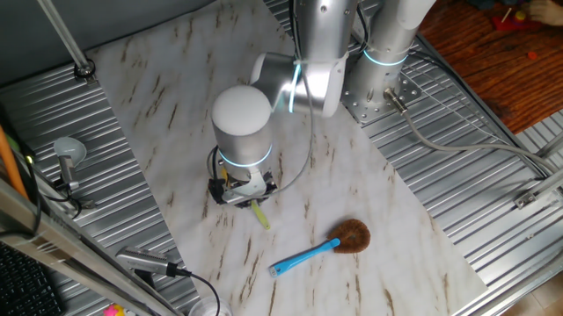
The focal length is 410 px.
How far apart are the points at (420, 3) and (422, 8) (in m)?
0.02
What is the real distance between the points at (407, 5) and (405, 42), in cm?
13.9
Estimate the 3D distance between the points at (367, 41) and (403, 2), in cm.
19.3
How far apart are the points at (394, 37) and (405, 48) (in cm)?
6.2
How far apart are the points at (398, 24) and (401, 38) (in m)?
0.05
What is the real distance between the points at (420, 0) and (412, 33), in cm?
12.1
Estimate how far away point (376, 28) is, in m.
1.01
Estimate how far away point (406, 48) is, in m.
1.05
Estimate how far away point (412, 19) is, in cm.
94.2
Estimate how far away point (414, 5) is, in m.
0.89
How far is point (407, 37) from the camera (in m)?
1.00
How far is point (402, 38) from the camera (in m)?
1.00
